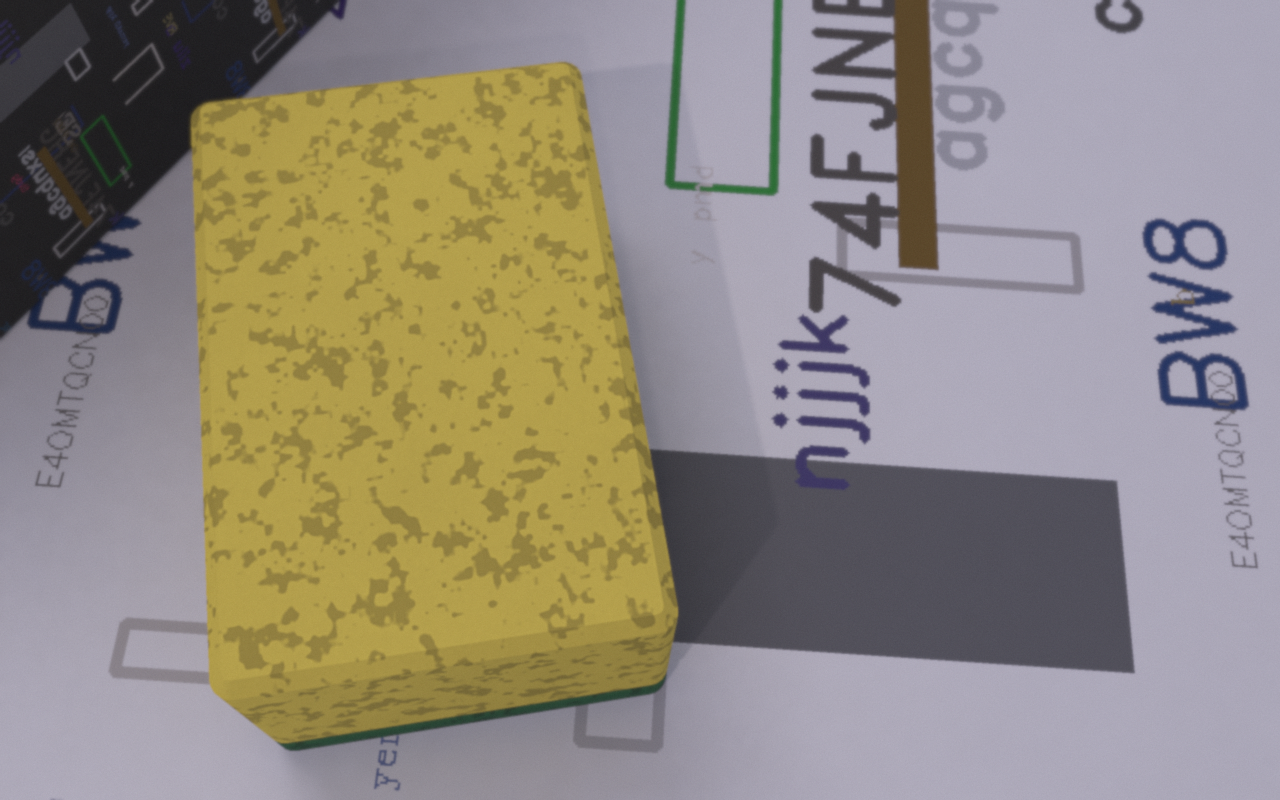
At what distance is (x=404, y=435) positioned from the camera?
18.0 cm

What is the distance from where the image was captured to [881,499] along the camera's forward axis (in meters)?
0.222

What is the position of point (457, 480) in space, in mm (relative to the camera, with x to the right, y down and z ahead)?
(-24, 11, 178)

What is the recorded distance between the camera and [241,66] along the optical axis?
0.246 metres

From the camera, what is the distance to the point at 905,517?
0.221 meters

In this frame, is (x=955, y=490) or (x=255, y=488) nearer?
(x=255, y=488)

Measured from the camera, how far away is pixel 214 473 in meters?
0.178

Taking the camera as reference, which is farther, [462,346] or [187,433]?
[187,433]

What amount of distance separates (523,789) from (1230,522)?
124 mm

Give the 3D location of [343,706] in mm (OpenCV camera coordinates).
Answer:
(-40, 42, 180)

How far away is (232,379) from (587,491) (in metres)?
0.052

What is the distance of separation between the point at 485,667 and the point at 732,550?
0.058 metres

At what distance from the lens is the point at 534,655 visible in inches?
6.77

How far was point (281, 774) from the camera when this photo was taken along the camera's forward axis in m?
0.201

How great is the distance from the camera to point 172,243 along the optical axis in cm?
23.9

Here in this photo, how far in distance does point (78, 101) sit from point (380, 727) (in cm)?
11.1

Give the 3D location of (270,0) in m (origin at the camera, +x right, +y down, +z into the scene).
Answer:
(-0.068, -0.073, 0.243)

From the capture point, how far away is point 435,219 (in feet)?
0.639

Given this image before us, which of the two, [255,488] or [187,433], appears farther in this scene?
[187,433]

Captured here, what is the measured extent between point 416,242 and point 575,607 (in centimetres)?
5.9

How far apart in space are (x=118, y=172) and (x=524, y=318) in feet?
0.299
